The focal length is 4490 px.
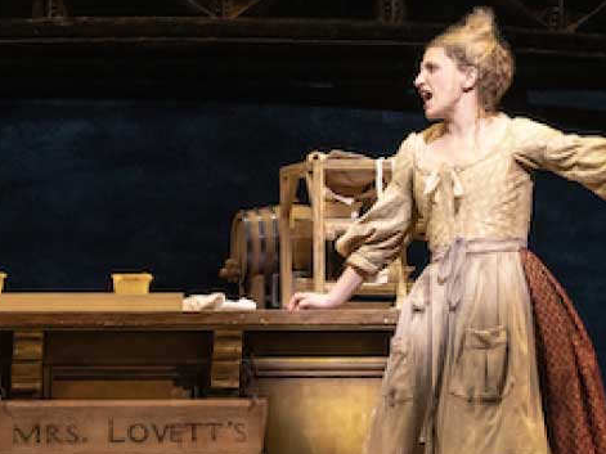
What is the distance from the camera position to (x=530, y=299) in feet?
36.9

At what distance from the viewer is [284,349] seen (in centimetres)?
1223

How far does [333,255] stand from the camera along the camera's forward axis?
13075mm

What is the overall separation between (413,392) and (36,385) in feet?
3.73

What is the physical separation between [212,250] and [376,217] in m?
12.6

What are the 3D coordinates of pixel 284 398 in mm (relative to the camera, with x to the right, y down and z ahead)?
(-49, 464, 12195)

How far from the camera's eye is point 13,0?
20.8 meters

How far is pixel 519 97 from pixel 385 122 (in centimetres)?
82

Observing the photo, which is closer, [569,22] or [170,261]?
[569,22]

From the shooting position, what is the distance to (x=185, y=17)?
749 inches

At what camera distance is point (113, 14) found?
2106 centimetres

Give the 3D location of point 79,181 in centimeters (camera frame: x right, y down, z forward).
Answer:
(-120, -24, 2411)

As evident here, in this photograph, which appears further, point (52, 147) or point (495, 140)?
point (52, 147)

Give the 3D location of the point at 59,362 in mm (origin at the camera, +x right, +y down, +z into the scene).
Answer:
(-652, 362, 12031)

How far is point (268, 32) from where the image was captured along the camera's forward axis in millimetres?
18663

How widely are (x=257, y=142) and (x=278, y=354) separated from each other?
1214 cm

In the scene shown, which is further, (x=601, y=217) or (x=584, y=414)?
(x=601, y=217)

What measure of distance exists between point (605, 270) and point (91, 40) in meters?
6.78

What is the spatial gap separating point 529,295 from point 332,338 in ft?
3.69

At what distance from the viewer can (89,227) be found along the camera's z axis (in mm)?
24083

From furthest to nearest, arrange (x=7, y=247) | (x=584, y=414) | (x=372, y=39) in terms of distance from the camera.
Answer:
(x=7, y=247) > (x=372, y=39) > (x=584, y=414)

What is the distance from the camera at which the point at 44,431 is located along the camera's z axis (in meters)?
11.8

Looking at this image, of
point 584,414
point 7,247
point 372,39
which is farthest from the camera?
point 7,247
